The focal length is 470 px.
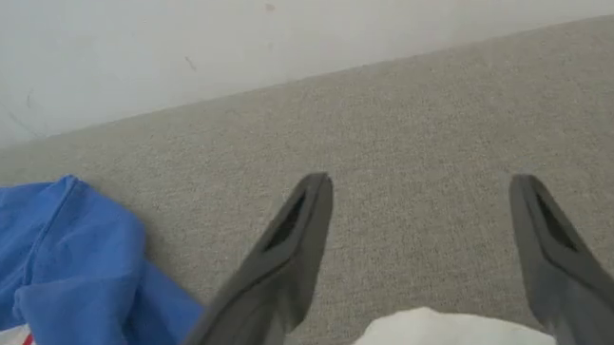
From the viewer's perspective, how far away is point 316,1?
557 millimetres

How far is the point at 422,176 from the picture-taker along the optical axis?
297 mm

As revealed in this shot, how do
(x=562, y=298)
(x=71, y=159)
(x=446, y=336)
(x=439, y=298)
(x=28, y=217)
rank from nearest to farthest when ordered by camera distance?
(x=562, y=298), (x=446, y=336), (x=439, y=298), (x=28, y=217), (x=71, y=159)

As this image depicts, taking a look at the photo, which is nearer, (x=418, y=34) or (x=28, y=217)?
(x=28, y=217)

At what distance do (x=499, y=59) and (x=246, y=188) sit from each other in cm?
24.8

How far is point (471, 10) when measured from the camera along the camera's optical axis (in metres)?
0.537

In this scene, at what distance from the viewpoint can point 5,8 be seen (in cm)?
61.3

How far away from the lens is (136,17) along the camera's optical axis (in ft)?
1.969

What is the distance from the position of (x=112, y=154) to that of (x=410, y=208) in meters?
0.286

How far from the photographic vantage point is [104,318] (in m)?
0.247

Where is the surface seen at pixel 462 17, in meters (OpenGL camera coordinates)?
(0.187, 0.191, -0.543)

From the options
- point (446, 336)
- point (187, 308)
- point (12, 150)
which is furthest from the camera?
point (12, 150)

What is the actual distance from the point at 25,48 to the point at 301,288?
675 mm

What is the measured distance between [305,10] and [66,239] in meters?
0.358

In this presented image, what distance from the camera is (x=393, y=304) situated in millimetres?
236

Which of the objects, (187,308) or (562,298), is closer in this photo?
(562,298)

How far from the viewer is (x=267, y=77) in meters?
0.632

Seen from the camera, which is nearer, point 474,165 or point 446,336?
point 446,336

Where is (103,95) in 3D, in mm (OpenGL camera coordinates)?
(-260, 103, -681)

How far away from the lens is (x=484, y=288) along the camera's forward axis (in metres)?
0.225

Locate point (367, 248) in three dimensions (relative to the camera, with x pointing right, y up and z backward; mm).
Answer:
(34, -43, -268)

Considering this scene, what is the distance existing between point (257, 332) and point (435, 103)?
31.4 centimetres

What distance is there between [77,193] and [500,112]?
1.025ft
